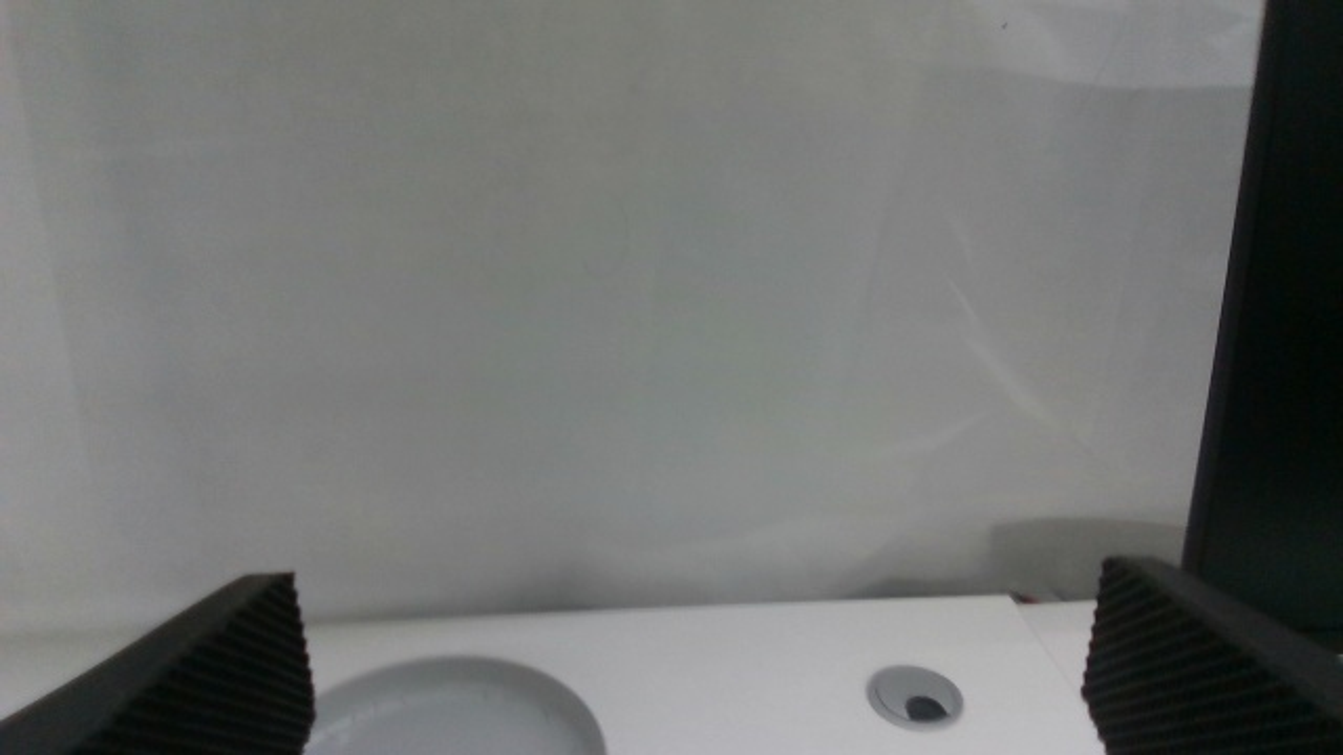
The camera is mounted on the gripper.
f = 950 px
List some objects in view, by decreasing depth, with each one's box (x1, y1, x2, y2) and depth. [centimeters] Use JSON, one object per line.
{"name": "gray plate", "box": [304, 656, 604, 755], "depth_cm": 54.6}
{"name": "black monitor", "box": [1184, 0, 1343, 652], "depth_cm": 45.4}

